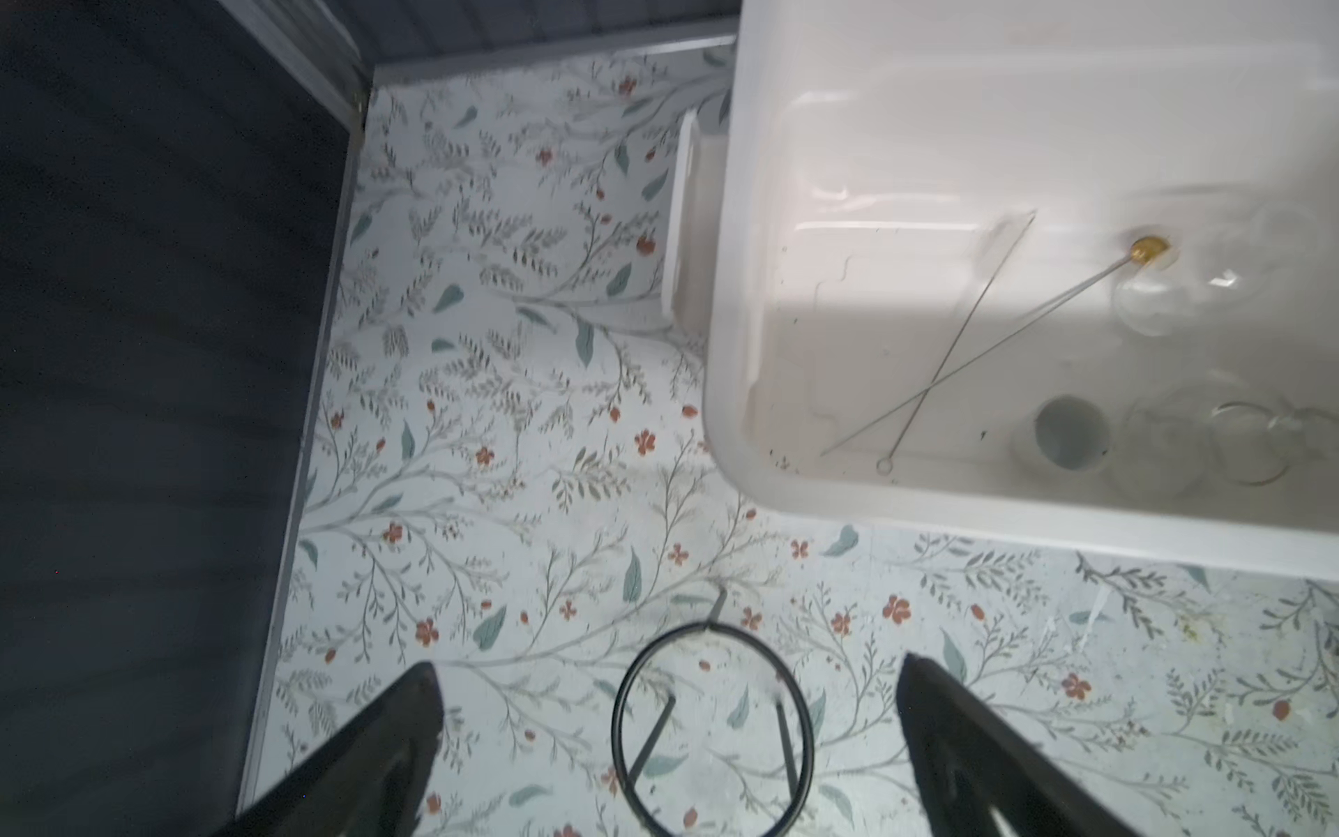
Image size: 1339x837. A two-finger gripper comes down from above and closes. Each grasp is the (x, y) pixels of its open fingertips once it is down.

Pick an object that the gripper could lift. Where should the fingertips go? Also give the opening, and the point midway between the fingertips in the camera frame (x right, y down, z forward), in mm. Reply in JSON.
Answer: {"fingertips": [[1022, 392], [1066, 496]], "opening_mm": 65, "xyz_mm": [238, 14, 298]}

